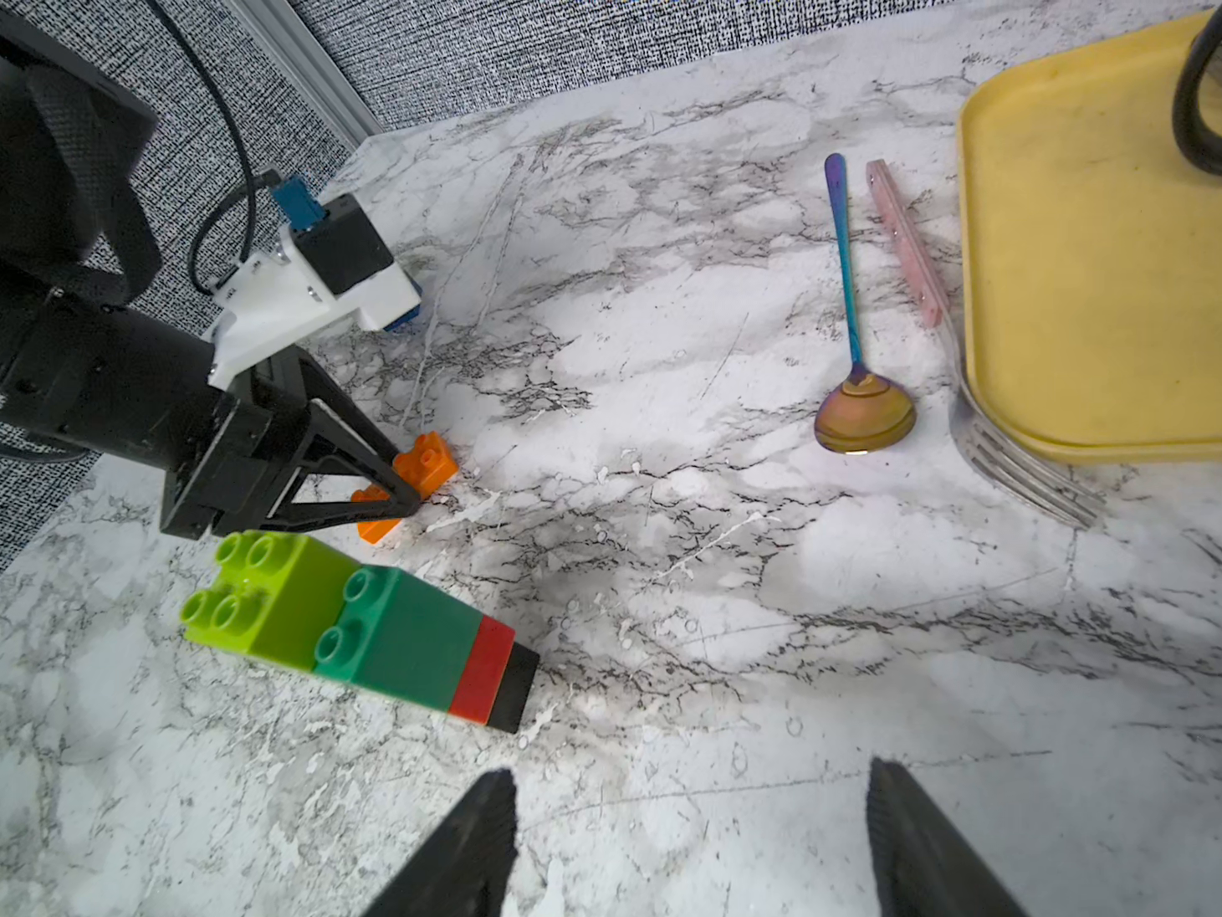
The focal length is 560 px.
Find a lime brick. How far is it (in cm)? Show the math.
Position in the image: (273, 601)
Endpoints: (218, 575), (333, 623)
Span in the image = sqrt((333 - 218)**2 + (623 - 575)**2) = 125 px
Actual span ~ 3.5 cm
Depth = focal length * actual span / span in the image = 560 * 3.5 / 125 = 15.7 cm
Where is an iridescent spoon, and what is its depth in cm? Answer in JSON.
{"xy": [865, 416], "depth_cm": 22.6}
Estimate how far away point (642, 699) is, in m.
0.223
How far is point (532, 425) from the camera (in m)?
0.329
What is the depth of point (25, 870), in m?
0.310
